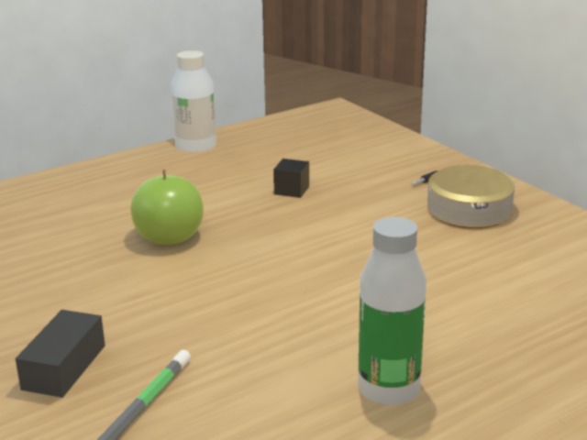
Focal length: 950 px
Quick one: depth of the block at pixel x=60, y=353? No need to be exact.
70 centimetres
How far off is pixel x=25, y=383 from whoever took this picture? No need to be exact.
70 centimetres
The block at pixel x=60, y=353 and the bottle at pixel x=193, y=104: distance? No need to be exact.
45 centimetres
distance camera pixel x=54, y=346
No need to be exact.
71 centimetres
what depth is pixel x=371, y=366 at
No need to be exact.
68 centimetres
